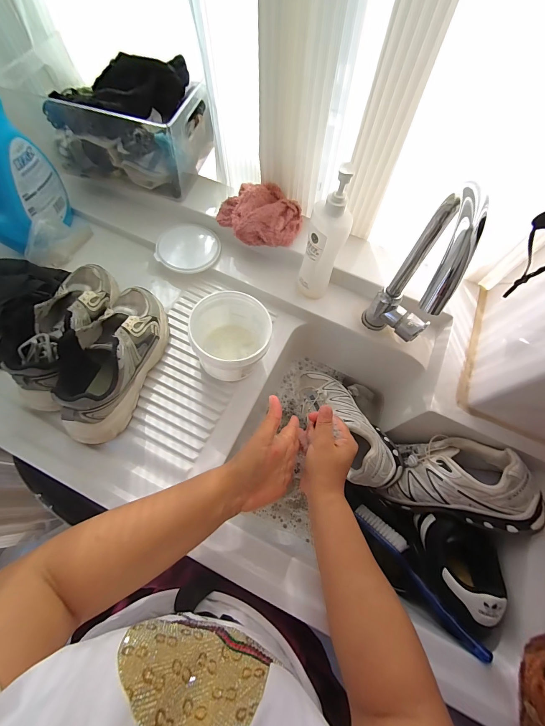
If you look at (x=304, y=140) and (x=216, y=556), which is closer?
(x=216, y=556)

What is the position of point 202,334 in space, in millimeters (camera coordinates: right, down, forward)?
(-120, -48, 513)

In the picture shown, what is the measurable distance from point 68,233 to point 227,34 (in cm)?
43.4

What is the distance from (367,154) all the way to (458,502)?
0.55 m

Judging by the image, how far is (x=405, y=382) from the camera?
0.59m

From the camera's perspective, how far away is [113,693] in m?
0.18

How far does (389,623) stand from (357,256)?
1.972 feet

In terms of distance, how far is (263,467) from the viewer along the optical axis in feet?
1.11

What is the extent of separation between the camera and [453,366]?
0.51 metres

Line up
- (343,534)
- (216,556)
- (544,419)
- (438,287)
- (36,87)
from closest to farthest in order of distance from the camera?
(438,287)
(343,534)
(216,556)
(544,419)
(36,87)

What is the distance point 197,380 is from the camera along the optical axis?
1.683 feet

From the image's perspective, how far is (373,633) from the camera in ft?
0.96

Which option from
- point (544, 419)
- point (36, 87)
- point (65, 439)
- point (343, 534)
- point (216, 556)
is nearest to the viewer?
point (343, 534)

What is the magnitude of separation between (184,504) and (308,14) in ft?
1.93

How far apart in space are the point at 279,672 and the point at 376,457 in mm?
308

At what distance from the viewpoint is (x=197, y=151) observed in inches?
24.53

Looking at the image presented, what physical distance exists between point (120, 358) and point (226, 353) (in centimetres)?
17.1

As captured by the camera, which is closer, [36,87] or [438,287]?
[438,287]

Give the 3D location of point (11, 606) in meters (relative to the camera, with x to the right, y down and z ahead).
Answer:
(-0.204, 0.190, 0.234)

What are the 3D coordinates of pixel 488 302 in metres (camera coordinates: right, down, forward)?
(0.402, -0.112, 0.557)

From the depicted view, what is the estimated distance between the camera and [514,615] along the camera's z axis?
1.359 feet

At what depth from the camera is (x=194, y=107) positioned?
21.97 inches

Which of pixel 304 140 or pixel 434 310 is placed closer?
pixel 434 310
